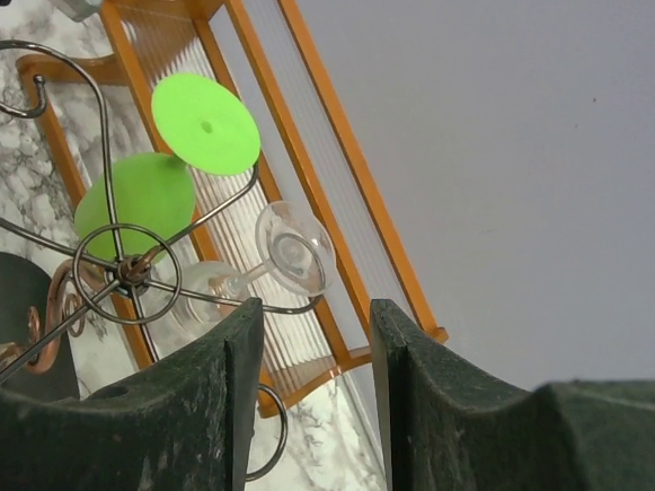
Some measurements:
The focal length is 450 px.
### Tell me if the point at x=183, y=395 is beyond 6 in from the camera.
No.

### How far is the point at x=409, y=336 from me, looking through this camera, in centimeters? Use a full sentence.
The distance from the camera to the point at x=409, y=336 is 10.5 cm.

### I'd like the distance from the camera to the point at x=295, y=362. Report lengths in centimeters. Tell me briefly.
The depth of the point at x=295, y=362 is 67.7 cm.

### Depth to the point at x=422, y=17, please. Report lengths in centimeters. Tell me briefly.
The point at x=422, y=17 is at a depth of 58.5 cm.

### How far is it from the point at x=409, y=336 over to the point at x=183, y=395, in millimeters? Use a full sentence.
A straight line from the point at x=409, y=336 to the point at x=183, y=395 would be 54 mm long.

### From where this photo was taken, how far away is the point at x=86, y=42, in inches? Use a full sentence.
The estimated depth of the point at x=86, y=42 from the camera is 25.0 in.

